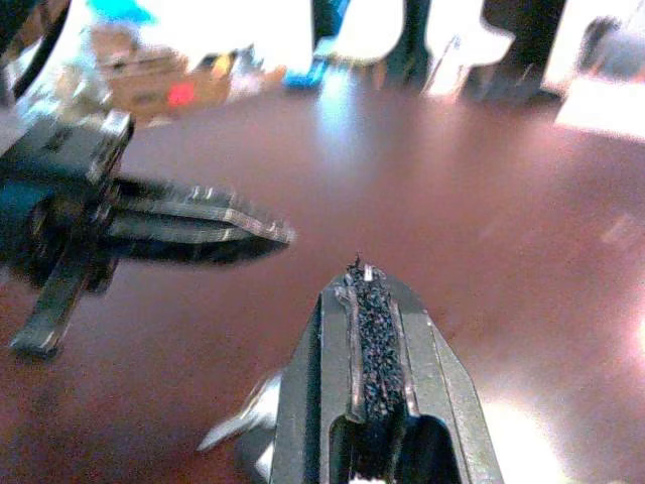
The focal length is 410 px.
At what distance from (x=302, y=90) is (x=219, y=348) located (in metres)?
0.717

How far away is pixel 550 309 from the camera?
0.245 m

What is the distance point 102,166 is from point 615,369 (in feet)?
0.822

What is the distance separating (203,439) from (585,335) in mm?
208

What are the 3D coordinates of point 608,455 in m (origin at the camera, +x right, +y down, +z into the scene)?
(0.120, 0.091, 0.171)

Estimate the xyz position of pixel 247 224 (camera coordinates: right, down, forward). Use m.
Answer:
(-0.029, -0.005, 0.155)

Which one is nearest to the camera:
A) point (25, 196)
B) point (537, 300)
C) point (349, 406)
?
point (349, 406)

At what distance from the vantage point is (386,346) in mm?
77

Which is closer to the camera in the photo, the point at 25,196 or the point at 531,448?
the point at 25,196

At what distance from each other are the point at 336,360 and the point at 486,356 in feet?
0.564

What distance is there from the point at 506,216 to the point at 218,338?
0.818 ft

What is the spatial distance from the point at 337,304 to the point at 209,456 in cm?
12.7

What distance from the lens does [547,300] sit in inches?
9.89

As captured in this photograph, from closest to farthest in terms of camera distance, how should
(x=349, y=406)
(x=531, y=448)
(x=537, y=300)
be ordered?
(x=349, y=406) → (x=531, y=448) → (x=537, y=300)

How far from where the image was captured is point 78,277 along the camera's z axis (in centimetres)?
13.0

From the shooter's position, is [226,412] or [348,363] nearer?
[348,363]

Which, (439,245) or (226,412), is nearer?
(226,412)

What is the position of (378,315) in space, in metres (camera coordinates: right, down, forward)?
(0.011, 0.016, 0.085)

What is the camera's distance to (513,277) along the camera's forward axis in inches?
10.65

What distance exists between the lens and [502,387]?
0.201 metres

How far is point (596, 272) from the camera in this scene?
10.71 inches

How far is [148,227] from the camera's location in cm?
14.2

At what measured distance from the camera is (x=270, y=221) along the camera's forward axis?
165 mm
